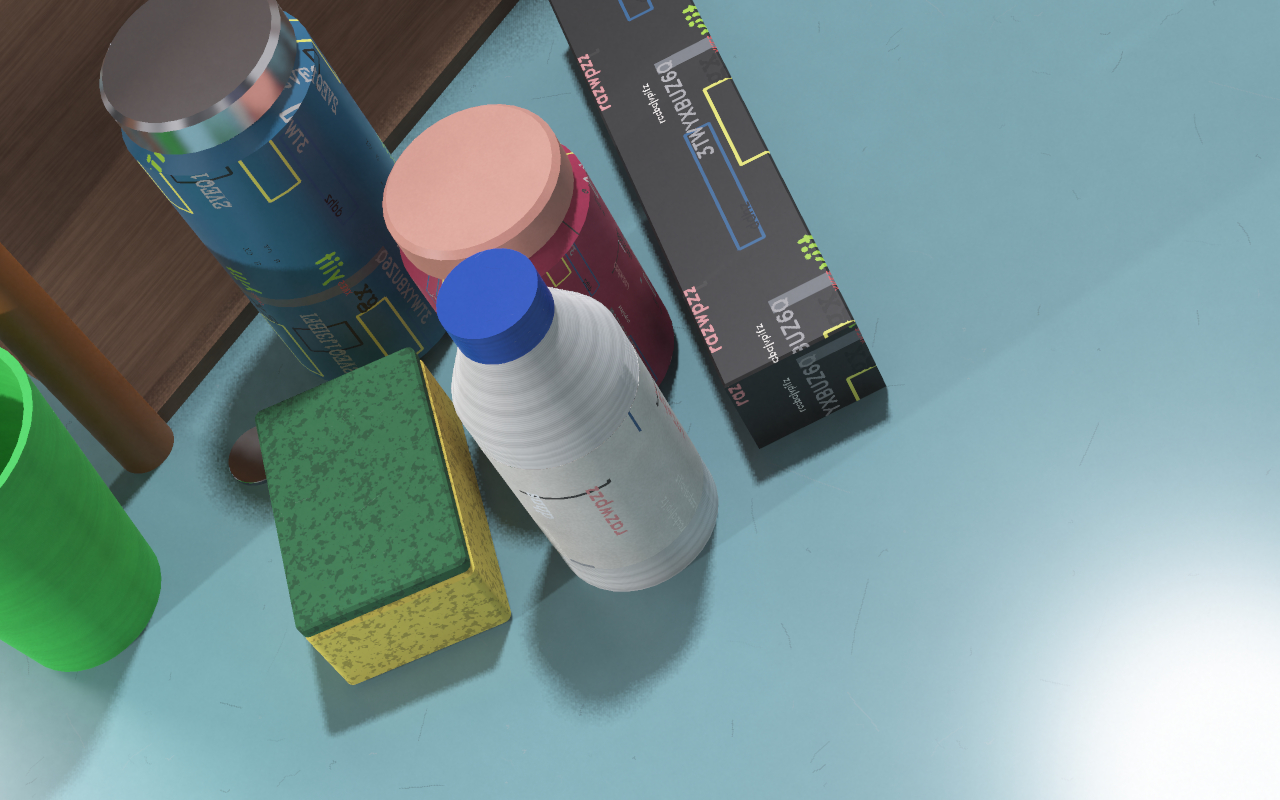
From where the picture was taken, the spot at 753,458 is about 31.8in away.
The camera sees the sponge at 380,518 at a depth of 31.2in.
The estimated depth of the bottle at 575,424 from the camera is 28.6in.
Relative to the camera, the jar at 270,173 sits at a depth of 30.8in.
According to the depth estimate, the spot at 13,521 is 30.6in from the camera.
